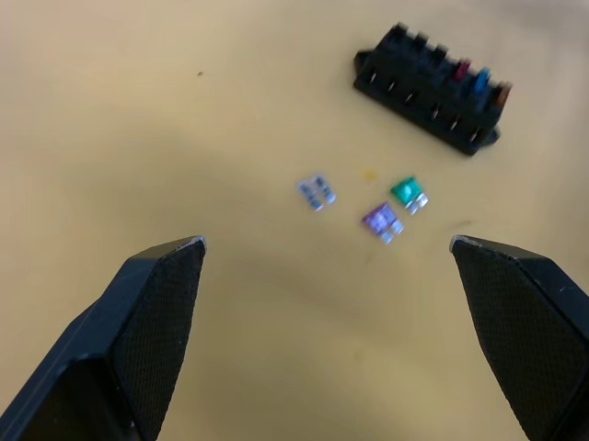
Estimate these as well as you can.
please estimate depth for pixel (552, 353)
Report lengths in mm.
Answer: about 63 millimeters
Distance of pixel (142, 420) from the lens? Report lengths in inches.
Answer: about 2.5 inches
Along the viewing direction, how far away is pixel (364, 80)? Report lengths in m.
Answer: about 0.240 meters
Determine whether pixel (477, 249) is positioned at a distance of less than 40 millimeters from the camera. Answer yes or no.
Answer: no
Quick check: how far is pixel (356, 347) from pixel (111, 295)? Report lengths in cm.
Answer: about 10.7 centimeters
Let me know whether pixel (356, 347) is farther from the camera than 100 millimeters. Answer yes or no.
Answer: yes
